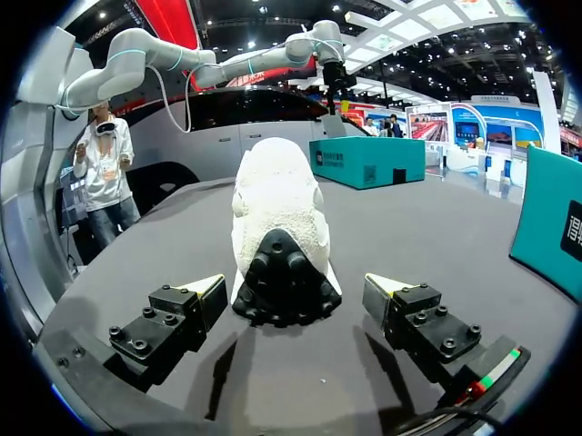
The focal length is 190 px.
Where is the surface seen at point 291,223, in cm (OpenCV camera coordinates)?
(-0.2, 0.9, 11.4)

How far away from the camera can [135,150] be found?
201.6 centimetres

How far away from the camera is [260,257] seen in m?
0.104

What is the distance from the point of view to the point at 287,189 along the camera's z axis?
12.0cm

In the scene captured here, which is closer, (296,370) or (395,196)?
(296,370)

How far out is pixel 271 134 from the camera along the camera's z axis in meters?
2.584

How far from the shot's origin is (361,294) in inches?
5.85

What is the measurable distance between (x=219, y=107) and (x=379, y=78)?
5.909m

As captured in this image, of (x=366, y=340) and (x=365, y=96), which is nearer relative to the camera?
(x=366, y=340)

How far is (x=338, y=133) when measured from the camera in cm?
91.0

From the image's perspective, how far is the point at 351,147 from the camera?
48.1 centimetres

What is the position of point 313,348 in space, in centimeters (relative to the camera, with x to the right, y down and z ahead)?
(1.2, 9.3, 10.4)

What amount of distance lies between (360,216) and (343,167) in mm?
266

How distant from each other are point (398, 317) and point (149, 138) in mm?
3108

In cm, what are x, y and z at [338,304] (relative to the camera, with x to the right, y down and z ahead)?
(3.5, 7.8, 14.0)

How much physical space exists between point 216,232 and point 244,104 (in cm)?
263.3

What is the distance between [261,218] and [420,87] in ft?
26.603

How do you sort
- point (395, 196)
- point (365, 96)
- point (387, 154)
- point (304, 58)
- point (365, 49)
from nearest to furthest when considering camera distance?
point (395, 196) → point (387, 154) → point (304, 58) → point (365, 49) → point (365, 96)

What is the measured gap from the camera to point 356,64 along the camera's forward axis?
4789 mm

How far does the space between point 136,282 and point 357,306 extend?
0.819ft

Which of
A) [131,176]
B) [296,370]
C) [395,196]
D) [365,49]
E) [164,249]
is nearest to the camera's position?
[296,370]

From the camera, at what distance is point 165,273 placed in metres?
0.189

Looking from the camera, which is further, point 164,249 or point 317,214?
point 164,249
